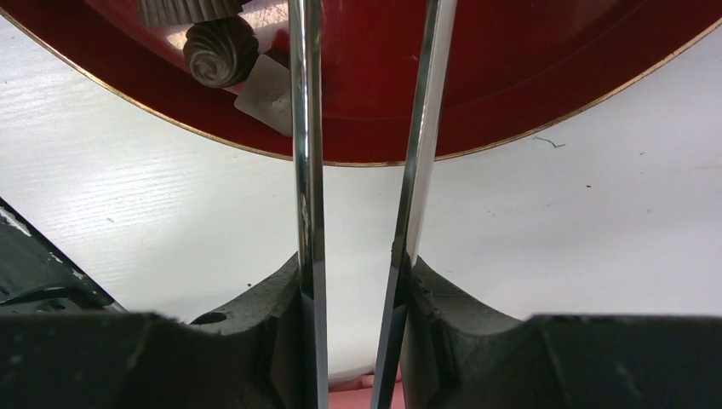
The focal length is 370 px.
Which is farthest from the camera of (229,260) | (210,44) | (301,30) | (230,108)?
(229,260)

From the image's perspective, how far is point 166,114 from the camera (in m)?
0.15

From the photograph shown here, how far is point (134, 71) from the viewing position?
146mm

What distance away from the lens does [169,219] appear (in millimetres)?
223

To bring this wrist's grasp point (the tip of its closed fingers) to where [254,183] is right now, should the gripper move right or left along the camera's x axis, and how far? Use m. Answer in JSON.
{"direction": "left", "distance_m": 0.056}

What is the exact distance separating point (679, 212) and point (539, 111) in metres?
0.13

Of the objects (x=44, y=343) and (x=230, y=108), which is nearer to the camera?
(x=44, y=343)

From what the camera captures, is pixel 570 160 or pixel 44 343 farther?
pixel 570 160

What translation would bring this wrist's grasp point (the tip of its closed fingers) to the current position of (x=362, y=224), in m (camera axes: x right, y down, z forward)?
(0.003, -0.006, 0.072)

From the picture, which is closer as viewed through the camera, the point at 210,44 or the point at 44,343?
the point at 44,343

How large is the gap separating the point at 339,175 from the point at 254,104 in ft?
0.20

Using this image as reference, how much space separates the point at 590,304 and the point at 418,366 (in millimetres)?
239

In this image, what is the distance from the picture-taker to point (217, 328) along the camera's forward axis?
0.06 meters

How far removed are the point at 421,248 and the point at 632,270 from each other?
0.14 m

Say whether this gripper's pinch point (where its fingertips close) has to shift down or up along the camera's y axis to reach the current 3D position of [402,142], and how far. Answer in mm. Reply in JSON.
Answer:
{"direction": "up", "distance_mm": 45}

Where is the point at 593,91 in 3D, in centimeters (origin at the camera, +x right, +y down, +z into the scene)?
(8.9, -4.3, 13.9)

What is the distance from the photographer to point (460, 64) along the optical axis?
6.13 inches

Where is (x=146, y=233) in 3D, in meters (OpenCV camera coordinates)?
(-0.134, 0.017, 0.230)

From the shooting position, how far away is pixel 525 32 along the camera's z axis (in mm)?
147

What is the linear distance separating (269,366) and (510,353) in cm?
4.4

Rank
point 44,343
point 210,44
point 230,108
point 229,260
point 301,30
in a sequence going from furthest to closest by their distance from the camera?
point 229,260 > point 230,108 > point 210,44 > point 301,30 > point 44,343

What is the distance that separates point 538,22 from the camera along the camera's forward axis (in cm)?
14.4

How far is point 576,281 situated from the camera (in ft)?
0.82

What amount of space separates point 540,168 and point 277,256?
0.541 ft

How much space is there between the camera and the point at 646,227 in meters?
0.22

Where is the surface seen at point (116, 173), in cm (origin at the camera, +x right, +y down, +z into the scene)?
(-13.3, -1.8, 20.0)

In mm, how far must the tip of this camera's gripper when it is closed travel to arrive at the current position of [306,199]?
65
